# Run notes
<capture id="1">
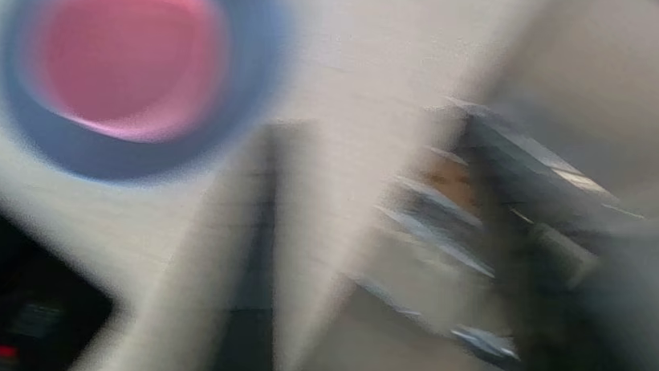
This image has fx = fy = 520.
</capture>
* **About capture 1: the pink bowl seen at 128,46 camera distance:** 37 cm
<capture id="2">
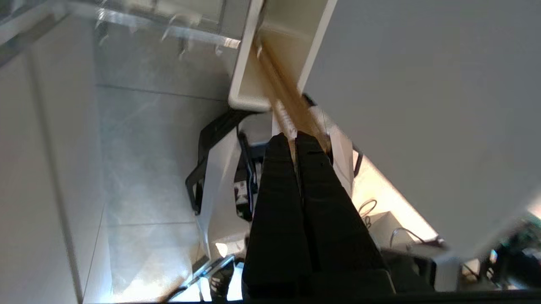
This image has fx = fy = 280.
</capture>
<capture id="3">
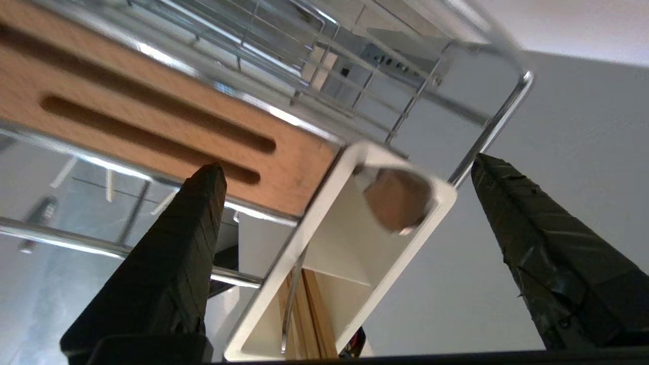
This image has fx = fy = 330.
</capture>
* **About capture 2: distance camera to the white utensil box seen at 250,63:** 28 cm
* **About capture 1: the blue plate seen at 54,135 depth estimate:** 36 cm
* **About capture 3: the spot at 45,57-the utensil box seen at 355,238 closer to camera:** the spot at 45,57
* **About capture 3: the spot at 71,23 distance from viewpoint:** 12 cm
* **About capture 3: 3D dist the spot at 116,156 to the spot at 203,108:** 4 cm
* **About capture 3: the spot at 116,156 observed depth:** 14 cm
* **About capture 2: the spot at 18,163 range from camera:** 33 cm
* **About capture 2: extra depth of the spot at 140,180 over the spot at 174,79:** 20 cm
